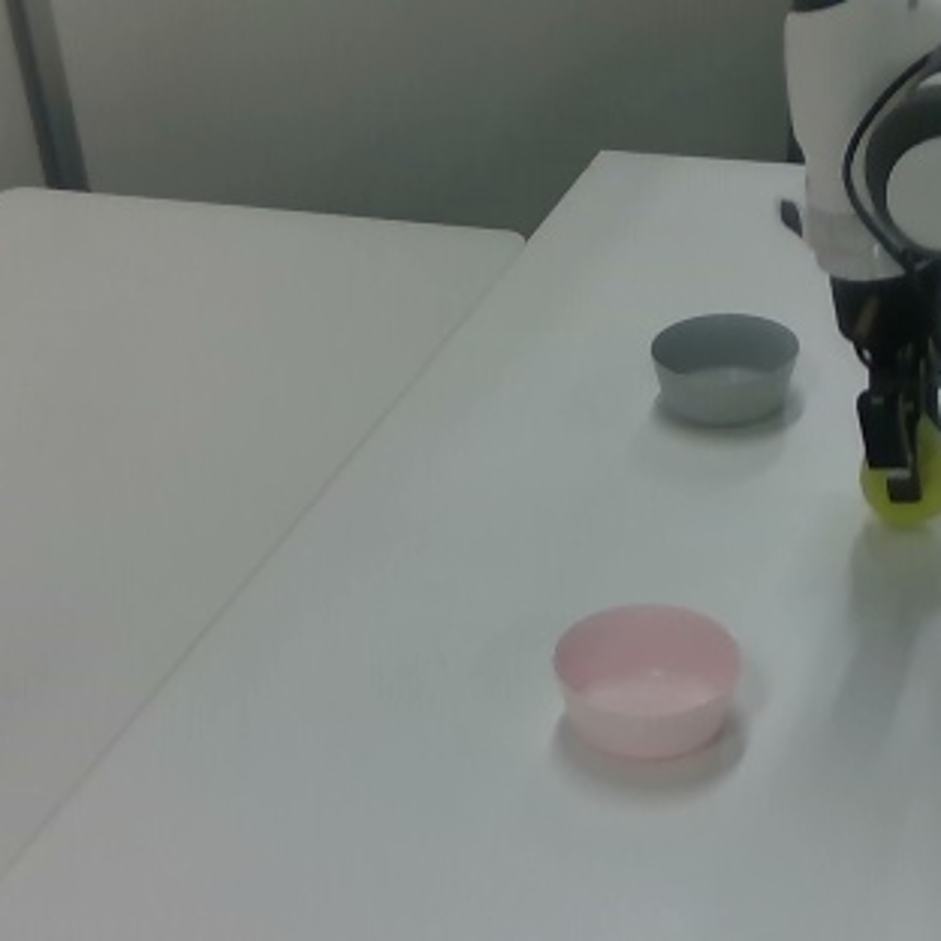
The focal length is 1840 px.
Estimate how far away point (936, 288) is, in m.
1.173
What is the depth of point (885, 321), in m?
1.178
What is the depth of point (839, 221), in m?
1.137
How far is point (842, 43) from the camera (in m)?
1.062
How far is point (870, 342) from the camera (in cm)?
119.4
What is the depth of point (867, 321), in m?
1.184
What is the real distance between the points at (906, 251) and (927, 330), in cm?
6.4
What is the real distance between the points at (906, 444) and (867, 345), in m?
0.070
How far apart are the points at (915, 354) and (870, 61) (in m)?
0.220
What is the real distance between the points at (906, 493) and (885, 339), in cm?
11.8
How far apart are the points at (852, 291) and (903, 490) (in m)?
0.151
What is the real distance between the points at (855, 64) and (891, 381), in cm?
21.5
